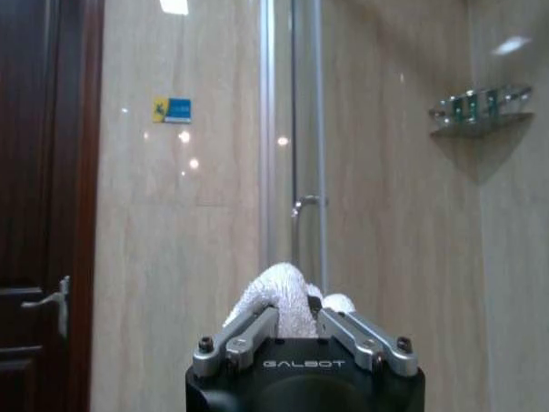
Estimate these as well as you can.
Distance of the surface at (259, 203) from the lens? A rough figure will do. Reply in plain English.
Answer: The depth of the surface at (259, 203) is 995mm.
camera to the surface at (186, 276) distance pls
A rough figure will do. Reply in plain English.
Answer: The surface at (186, 276) is at a depth of 954mm.
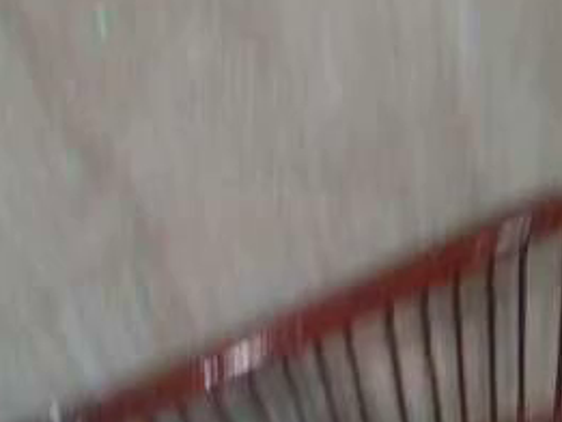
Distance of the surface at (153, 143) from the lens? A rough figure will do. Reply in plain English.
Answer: The depth of the surface at (153, 143) is 304mm.
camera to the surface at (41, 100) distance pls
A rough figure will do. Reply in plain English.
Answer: The surface at (41, 100) is at a depth of 282mm.
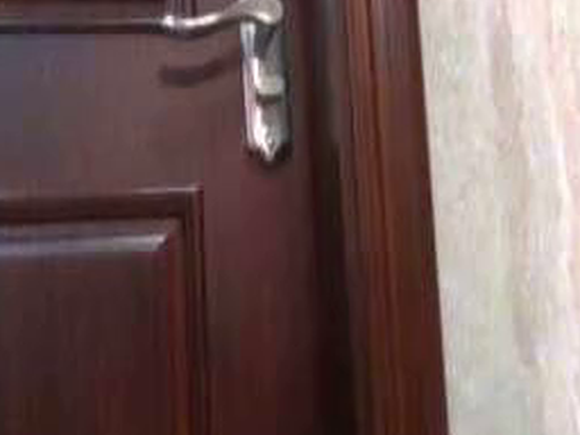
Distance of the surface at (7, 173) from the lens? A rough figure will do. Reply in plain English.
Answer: The depth of the surface at (7, 173) is 693mm.
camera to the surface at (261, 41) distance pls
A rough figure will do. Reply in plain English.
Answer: The surface at (261, 41) is at a depth of 757mm.
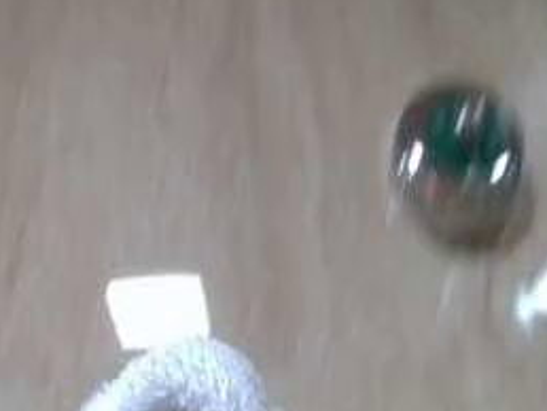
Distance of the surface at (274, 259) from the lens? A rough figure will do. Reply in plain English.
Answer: The depth of the surface at (274, 259) is 411mm.
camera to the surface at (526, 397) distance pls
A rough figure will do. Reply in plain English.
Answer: The surface at (526, 397) is at a depth of 382mm.
